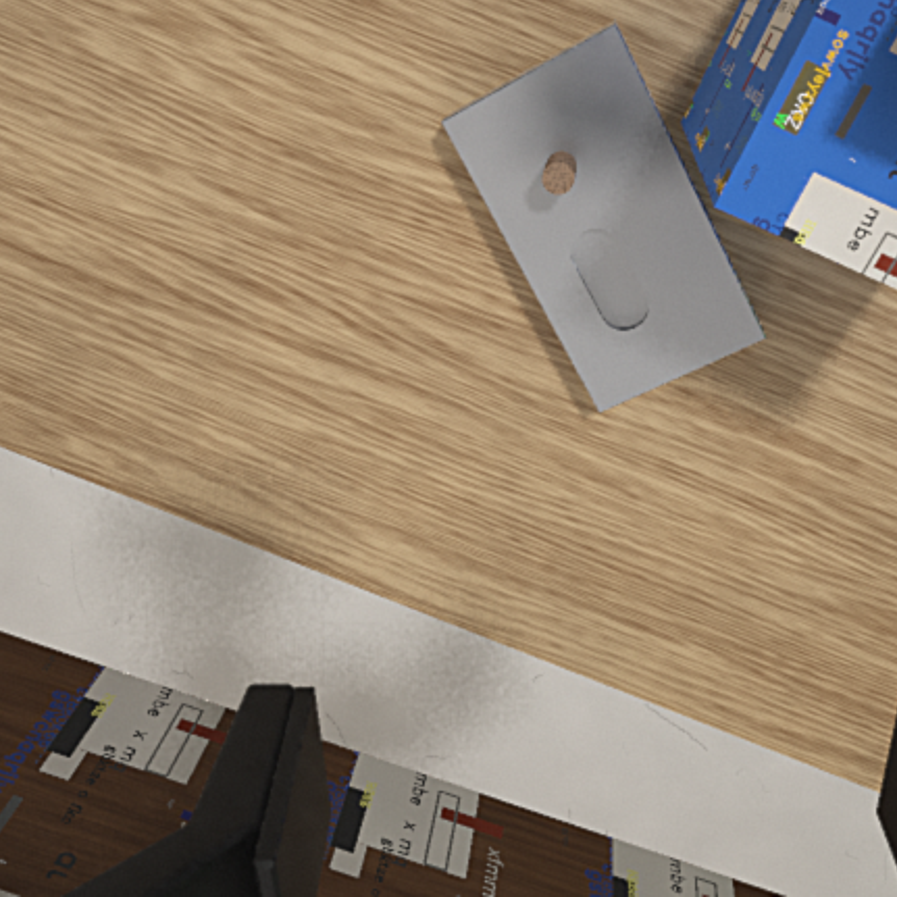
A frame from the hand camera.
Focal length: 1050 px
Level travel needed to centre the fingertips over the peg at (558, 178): 29 millimetres
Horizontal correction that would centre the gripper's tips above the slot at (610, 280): 14 millimetres
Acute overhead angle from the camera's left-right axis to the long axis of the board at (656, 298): 60 deg
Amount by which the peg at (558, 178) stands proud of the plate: 20 millimetres
